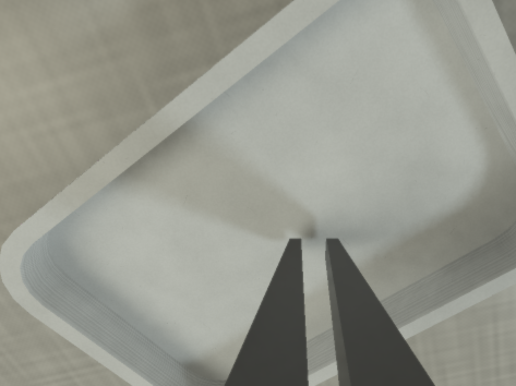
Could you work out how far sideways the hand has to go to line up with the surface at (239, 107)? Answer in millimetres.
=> 30 millimetres left
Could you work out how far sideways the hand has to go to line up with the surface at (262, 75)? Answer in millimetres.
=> 21 millimetres left
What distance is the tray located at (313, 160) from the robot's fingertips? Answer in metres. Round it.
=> approx. 0.04 metres
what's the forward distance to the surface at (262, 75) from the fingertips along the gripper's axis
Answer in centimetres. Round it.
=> approx. 1 centimetre
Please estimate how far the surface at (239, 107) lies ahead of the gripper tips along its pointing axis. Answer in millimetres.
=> approx. 8 millimetres
